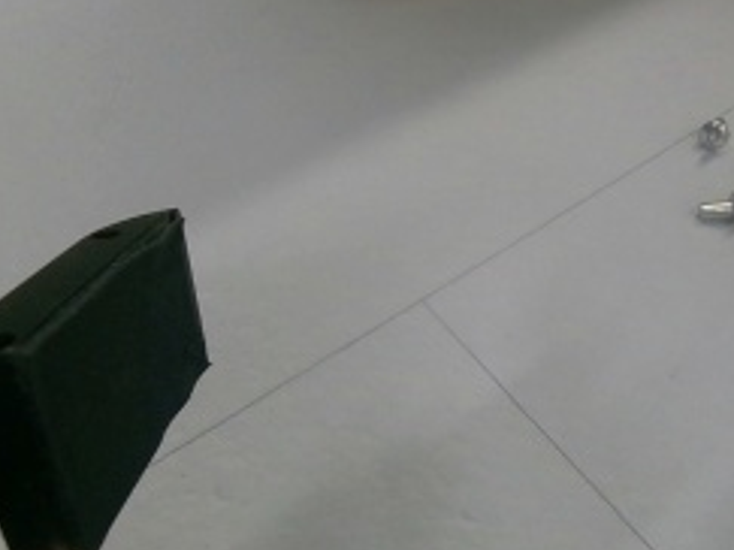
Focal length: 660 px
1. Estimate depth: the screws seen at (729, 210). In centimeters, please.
Approximately 18.3 cm.
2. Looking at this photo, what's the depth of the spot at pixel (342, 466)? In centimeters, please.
The depth is 14.4 cm.
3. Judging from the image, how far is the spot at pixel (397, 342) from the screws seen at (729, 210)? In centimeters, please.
Close to 10.7 cm.
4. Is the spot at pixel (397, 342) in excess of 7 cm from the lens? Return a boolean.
true
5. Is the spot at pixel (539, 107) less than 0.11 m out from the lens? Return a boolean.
false
